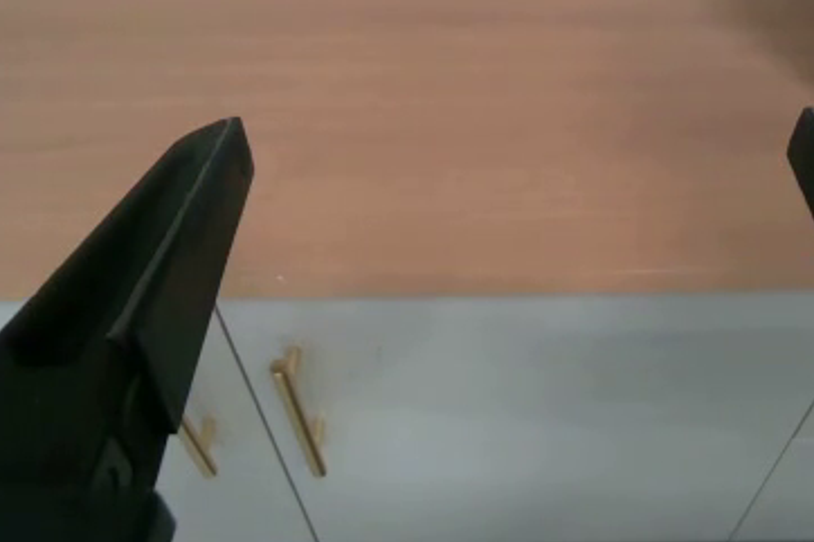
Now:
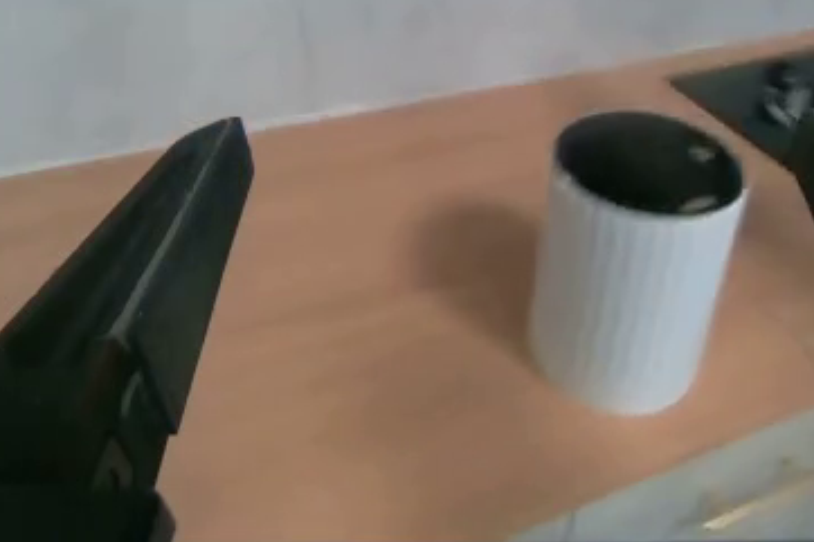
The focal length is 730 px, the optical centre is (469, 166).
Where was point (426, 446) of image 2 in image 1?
[707, 169]
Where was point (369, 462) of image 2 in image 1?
[634, 167]
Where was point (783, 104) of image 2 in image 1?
out of view
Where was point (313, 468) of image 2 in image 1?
[567, 157]
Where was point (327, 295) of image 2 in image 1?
[613, 9]
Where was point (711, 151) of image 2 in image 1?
out of view
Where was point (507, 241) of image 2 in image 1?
out of view
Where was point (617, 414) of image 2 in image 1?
out of view
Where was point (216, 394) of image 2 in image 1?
[474, 70]
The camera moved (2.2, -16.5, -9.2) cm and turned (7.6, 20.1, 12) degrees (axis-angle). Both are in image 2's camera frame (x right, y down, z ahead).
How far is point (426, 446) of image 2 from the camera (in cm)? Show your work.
Match in image 1: (707, 169)
Lens distortion: small
Without the rotation = (707, 169) rotated by (-7.6, -20.1, -12) degrees = (451, 243)
Disparity in y = 243 − 446 = -203 px
Pixels from centre = 243 − 166 = 77 px
Depth = (focal length × move down − pixels from centre × move ahead) ÷ disparity = (730 × (-16.5) − 77 × (-9.2)) ÷ (-203) = (-12045 − (-708.4)) ÷ (-203) = -11336.6 ÷ (-203) = 55.8 cm
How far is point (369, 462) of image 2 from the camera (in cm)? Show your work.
Match in image 1: (634, 167)
Lens distortion: small
Without the rotation = (634, 167) rotated by (-7.6, -20.1, -12) degrees = (383, 257)
Disparity in y = 257 − 462 = -205 px
Pixels from centre = 257 − 166 = 91 px
Depth = (focal length × move down − pixels from centre × move ahead) ÷ disparity = (730 × (-16.5) − 91 × (-9.2)) ÷ (-205) = (-12045 − (-837.2)) ÷ (-205) = -11207.8 ÷ (-205) = 54.7 cm
